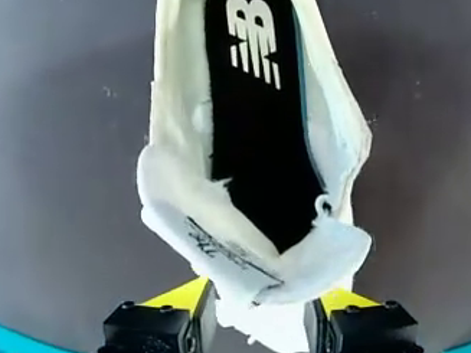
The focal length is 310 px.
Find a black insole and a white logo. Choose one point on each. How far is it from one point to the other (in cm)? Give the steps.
Black insole: pixel (257, 134), depth ≈ 18.0 cm
White logo: pixel (252, 42), depth ≈ 16.8 cm
Gap in the image plane ≈ 5.3 cm
Depth gap = 18.0 - 16.8 = 1.2 cm
Straight-line distance = sqrt(gap in the image plane^2 + depth gap^2) = sqrt(5.3^2 + 1.2^2) = 5.4 cm
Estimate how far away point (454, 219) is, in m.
0.221
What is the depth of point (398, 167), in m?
0.217
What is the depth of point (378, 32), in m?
0.198
